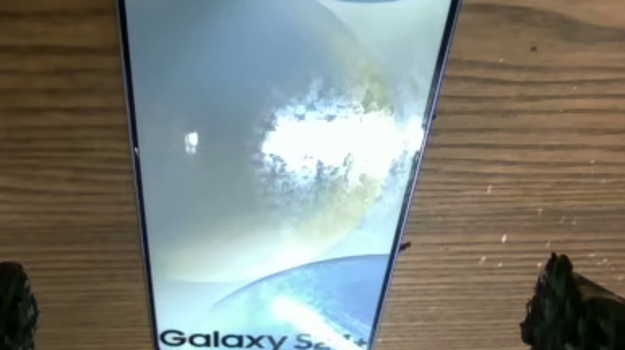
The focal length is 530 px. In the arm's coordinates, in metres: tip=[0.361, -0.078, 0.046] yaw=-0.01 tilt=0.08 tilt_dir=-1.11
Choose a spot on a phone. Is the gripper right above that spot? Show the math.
Phone: at (291, 107)
Going straight down, the gripper lands at: (282, 143)
Offset right in the image ≈ 0.002 m
Offset up in the image ≈ 0.011 m
Image right, in the arm's axes = (cos(yaw), sin(yaw)) = (cos(-0.01), sin(-0.01)) = (1.000, -0.010)
Image up, in the arm's axes = (-sin(yaw), cos(yaw)) = (0.010, 1.000)
Move = offset right · image right + offset up · image up = 0.002 · (1.000, -0.010) + 0.011 · (0.010, 1.000) = (0.002, 0.011) m
Goal = tip + move = (0.361, -0.078) + (0.002, 0.011) = (0.363, -0.067) m
Length of the move = √(0.002² + 0.011²) = 0.011 m
Lined up (within 0.02 m)? 0.011 < 0.02, so yes
